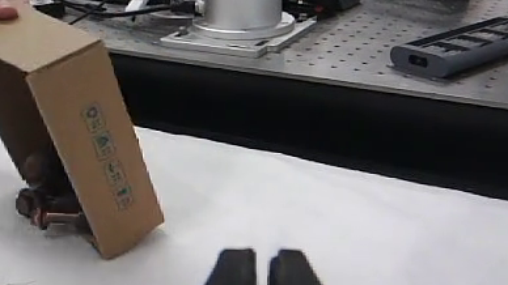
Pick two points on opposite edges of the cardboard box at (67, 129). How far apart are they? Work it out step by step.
Real span ~ 17.5 cm
Edges: (19, 18), (121, 253)
Span in the image = sqrt((121 - 19)**2 + (253 - 18)**2) = 256 px
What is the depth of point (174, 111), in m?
0.70
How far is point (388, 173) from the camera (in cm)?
62.7
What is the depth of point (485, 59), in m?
0.65
